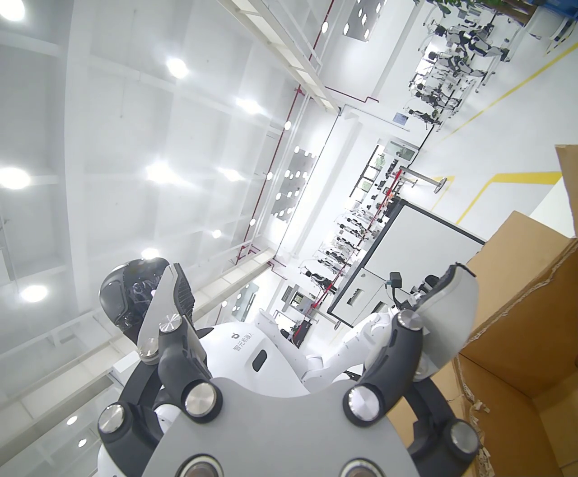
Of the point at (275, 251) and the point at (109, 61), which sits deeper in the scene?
point at (275, 251)
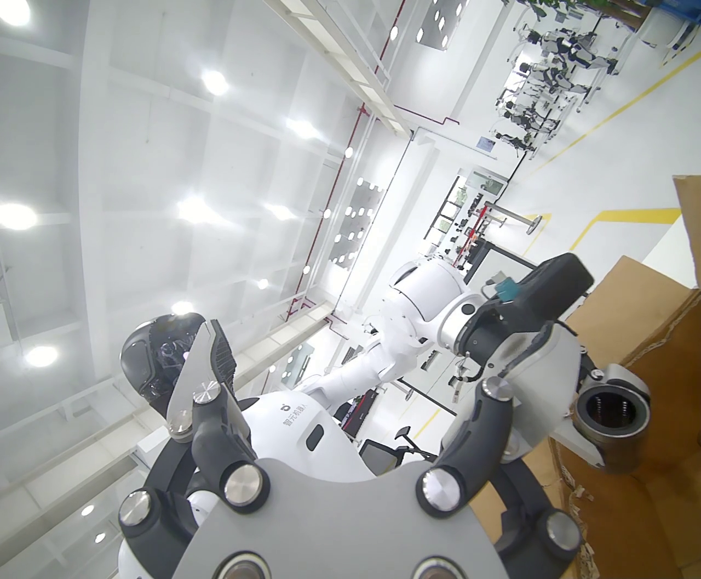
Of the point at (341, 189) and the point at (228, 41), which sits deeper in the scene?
point at (341, 189)
